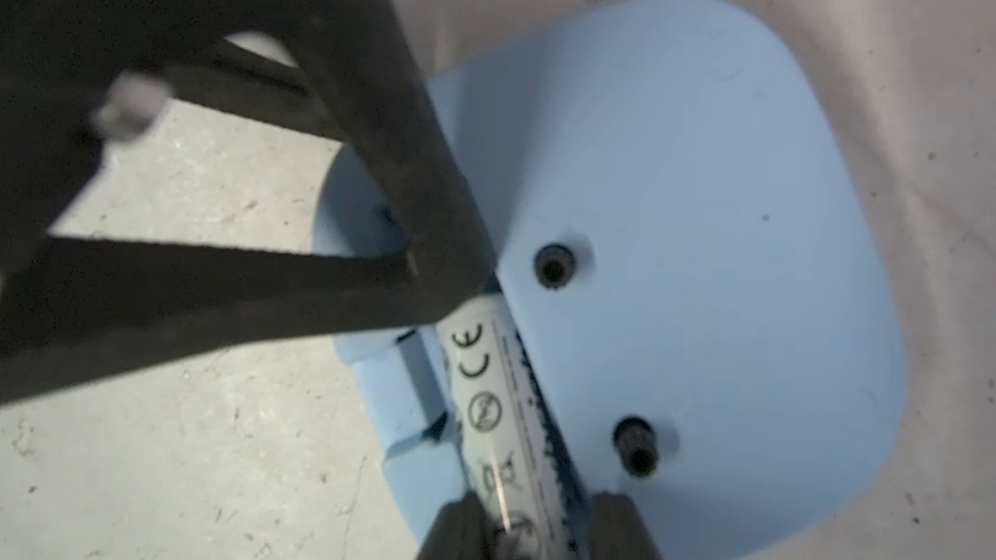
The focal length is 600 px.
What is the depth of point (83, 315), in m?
0.06
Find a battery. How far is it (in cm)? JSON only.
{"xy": [515, 467], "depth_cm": 9.2}
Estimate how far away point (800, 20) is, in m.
0.13
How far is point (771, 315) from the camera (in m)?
0.10
